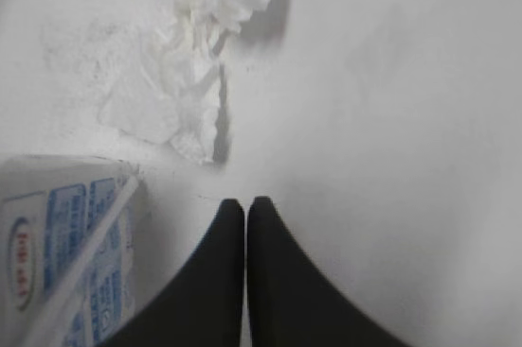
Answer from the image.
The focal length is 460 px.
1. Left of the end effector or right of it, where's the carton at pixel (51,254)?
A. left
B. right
A
